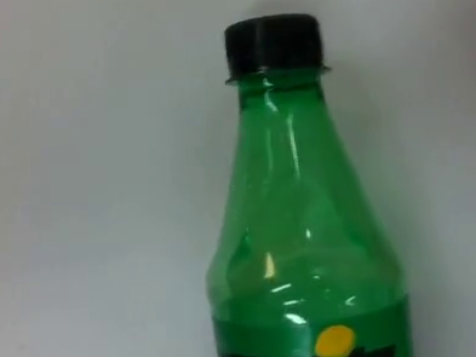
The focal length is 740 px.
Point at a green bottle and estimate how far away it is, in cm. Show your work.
Pixel: (307, 287)
Edge pixels: (208, 281), (396, 259)
Size in the image = √((396 - 208)² + (281 - 259)²) = 189 px
True size ≈ 5.8 cm
Depth = focal length × true size / size in the image = 740 × 5.8 / 189 = 22.7 cm
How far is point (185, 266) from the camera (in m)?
0.256
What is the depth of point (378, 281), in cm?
21.3
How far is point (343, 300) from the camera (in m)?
0.207
